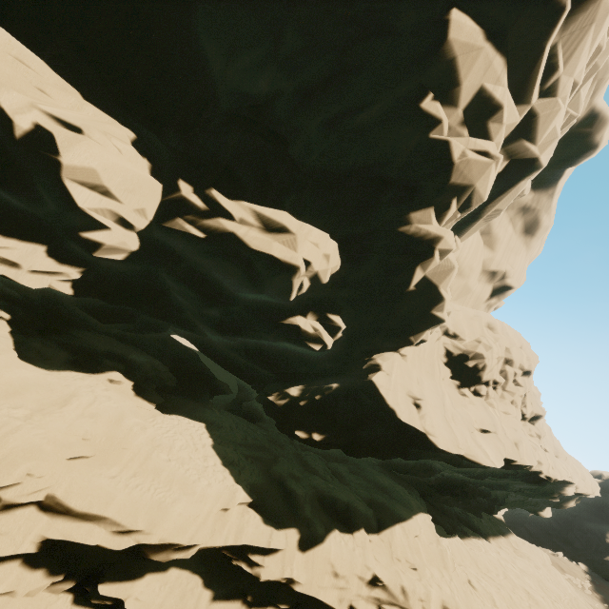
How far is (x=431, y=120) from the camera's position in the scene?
12.9m

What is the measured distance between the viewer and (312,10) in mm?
11898

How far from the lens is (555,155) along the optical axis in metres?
24.0

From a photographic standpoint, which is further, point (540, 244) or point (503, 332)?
point (540, 244)

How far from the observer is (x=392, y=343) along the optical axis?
59.0 feet

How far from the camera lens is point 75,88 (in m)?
10.4

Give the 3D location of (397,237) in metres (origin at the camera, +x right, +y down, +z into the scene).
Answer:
(4.45, -3.22, 14.59)

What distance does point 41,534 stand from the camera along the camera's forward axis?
8.49 meters

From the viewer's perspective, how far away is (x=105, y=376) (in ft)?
43.4

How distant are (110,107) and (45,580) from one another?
1553 cm

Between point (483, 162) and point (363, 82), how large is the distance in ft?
20.9

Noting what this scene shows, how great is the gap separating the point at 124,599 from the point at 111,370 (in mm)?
8049

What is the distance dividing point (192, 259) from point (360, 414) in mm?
10503

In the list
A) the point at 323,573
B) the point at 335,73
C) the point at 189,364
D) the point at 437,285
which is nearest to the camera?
the point at 323,573

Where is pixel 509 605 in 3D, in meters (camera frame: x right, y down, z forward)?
(10.32, 15.16, 15.33)

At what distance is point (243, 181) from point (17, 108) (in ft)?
23.7

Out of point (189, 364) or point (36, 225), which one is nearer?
point (36, 225)

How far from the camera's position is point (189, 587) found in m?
10.4

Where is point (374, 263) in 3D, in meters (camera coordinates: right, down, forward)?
(3.53, -2.09, 15.35)

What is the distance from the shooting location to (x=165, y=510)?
9906 millimetres

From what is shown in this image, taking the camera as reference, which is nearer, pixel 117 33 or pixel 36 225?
pixel 36 225

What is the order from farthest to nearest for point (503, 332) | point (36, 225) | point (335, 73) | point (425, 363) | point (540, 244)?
point (540, 244) → point (503, 332) → point (425, 363) → point (335, 73) → point (36, 225)

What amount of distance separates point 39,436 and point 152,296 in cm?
700
